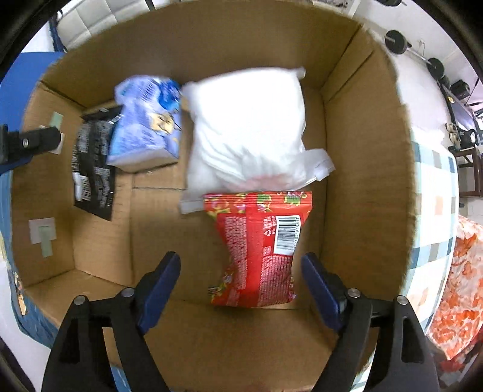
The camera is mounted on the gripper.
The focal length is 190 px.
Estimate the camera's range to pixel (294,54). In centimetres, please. 14.0 cm
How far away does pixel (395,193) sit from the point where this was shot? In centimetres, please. 11.0 cm
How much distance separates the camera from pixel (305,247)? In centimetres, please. 20.1 cm
